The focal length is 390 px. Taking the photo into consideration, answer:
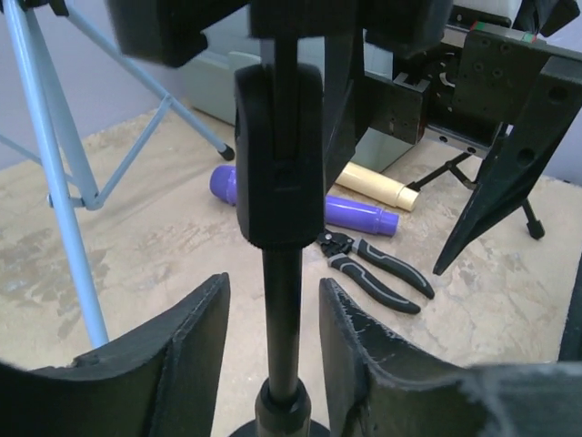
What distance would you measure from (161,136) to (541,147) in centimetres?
58.0

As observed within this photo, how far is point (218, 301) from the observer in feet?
0.392

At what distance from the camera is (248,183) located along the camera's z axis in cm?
8.2

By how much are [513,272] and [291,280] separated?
0.399m

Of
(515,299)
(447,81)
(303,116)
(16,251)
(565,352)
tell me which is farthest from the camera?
(16,251)

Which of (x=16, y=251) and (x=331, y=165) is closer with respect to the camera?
(x=331, y=165)

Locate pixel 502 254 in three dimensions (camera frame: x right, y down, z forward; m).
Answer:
(0.242, 0.041, 0.444)

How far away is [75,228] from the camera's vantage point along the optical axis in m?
0.301

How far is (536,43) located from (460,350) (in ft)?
0.861

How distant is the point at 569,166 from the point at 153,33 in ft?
2.325

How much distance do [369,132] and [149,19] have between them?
1.515ft

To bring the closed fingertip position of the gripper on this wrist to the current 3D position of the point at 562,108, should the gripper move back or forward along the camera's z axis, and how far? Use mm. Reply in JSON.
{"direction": "forward", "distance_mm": 27}

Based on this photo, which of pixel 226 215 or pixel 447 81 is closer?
pixel 447 81

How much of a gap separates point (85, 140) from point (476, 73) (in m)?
0.613

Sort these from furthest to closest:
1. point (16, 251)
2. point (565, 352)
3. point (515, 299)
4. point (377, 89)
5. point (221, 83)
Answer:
point (221, 83), point (16, 251), point (515, 299), point (565, 352), point (377, 89)

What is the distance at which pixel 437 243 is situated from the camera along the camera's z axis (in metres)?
0.457

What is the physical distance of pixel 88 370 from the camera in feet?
0.204

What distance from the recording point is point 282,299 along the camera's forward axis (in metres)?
0.113

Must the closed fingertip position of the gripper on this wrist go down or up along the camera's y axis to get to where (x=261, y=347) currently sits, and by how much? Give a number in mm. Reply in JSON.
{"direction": "down", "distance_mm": 89}

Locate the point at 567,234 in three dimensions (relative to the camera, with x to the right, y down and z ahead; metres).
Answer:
(0.339, 0.020, 0.474)

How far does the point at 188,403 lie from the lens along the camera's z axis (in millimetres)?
86

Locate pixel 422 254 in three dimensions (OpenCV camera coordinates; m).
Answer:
(0.148, 0.041, 0.442)

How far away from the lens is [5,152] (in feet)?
1.839

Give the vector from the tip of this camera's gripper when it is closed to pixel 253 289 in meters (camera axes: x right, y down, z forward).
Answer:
(-0.032, 0.047, 0.250)

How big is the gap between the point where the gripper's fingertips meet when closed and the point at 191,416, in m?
0.065

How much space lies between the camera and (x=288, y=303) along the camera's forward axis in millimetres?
115

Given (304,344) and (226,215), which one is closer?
(304,344)
